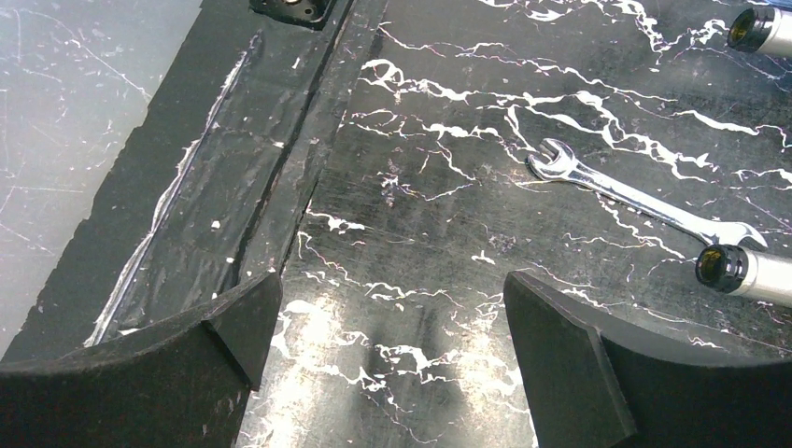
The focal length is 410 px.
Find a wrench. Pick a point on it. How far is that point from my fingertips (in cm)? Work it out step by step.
Where the fingertips would meet: at (391, 280), depth ≈ 14.9 cm
Wrench: at (716, 232), depth ≈ 28.4 cm
Forward = object depth − fingertip depth = 28.4 − 14.9 = 13.5 cm
Right of the fingertips ≈ 22.9 cm
Down from the fingertips ≈ -1.6 cm
Total distance = √(forward² + right² + down²) = √(13.5² + 22.9² + (-1.6)²) = 26.6 cm
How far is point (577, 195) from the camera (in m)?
0.297
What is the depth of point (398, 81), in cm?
33.0
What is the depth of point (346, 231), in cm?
29.2
